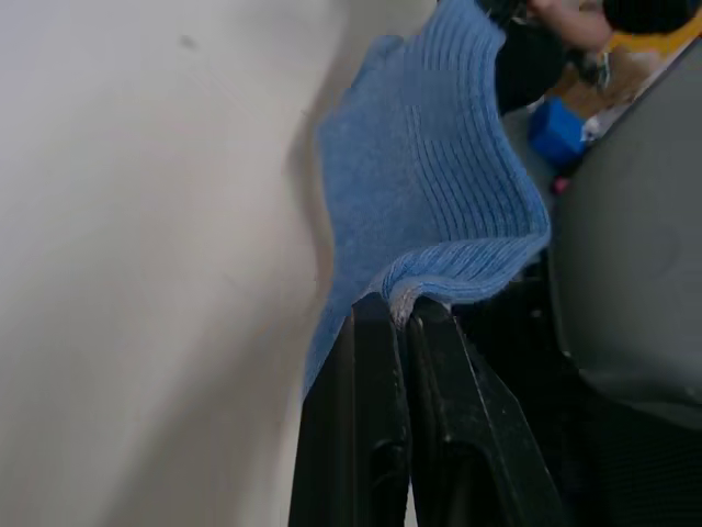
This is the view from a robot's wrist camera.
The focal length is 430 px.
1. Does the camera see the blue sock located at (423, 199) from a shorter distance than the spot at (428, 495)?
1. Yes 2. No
2.
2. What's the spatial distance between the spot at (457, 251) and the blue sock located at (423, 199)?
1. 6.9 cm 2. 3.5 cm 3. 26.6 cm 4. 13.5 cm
2.
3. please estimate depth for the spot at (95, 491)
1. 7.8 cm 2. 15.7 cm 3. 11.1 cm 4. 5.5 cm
3.
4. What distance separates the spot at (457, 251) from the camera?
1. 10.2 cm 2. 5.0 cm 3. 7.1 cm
1.
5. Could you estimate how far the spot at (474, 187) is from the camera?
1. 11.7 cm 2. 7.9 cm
1.
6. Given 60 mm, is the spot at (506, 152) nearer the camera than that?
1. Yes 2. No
2.
